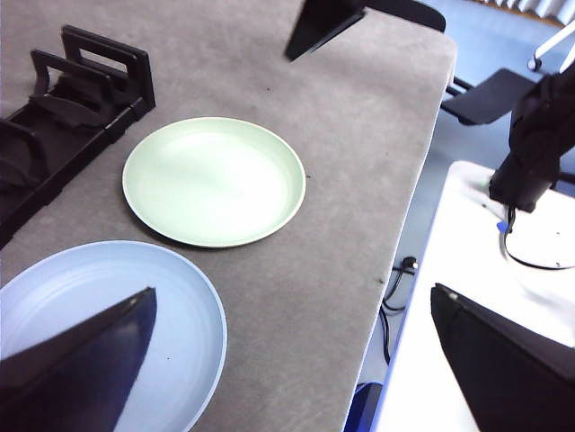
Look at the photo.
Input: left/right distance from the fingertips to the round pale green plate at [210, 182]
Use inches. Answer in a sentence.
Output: The left/right gap between the gripper fingers and the round pale green plate at [210, 182] measures 3.9 in to the left.
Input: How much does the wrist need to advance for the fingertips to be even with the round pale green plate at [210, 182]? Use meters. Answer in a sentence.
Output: Along where the gripper points, the separation between its tips and the round pale green plate at [210, 182] is 0.347 m.
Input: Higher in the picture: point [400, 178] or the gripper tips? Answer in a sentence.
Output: In the picture, point [400, 178] appears higher than the gripper tips.
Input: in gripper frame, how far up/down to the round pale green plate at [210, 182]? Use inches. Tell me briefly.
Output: Shift 2.3 in down.
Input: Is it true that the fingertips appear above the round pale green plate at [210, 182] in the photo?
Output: No.
